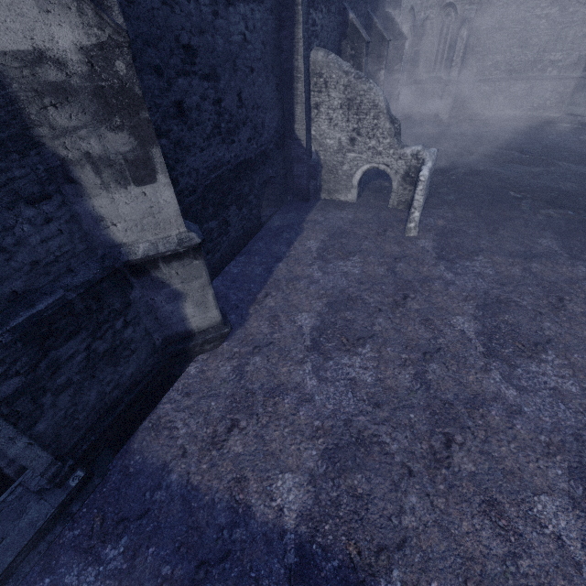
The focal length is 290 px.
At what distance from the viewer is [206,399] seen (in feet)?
17.0

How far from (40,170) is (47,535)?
4598 millimetres

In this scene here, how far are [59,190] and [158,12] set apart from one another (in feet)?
12.4

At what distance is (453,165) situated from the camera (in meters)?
13.9

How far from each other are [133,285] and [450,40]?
999 inches

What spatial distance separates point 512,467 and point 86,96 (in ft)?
23.6

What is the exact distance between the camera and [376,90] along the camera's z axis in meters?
8.98

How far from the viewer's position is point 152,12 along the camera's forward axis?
487 cm

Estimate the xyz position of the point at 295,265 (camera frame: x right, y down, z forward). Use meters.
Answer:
(0.06, -0.76, 8.23)

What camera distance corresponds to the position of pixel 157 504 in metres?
4.00

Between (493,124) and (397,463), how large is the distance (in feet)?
78.2

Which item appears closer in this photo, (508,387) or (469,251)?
(508,387)

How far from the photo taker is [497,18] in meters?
17.5

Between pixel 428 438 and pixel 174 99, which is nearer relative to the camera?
pixel 428 438

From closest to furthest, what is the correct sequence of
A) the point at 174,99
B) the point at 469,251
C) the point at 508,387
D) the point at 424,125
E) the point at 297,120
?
the point at 508,387 < the point at 174,99 < the point at 469,251 < the point at 297,120 < the point at 424,125

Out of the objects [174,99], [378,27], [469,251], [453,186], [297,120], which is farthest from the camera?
[378,27]

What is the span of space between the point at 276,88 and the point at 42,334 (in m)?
9.22

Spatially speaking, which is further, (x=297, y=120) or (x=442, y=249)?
(x=297, y=120)

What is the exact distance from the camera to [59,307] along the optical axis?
3705 millimetres

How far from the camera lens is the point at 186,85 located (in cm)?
580

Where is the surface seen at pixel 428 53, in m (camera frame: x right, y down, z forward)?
(9.23, -16.36, 20.02)

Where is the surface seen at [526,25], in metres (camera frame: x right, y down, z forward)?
(13.53, -15.55, 17.02)

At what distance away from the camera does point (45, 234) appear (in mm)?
3627
